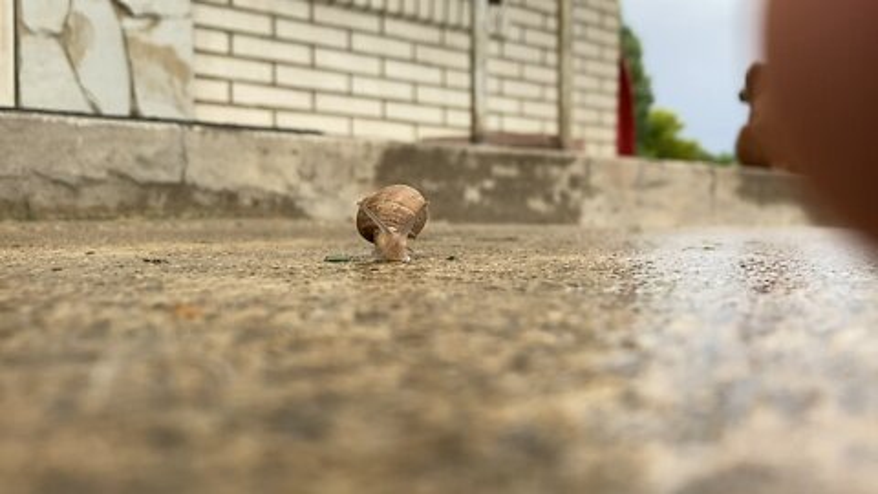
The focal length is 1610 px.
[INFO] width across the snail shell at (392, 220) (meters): 0.036
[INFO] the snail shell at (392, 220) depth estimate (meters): 0.799
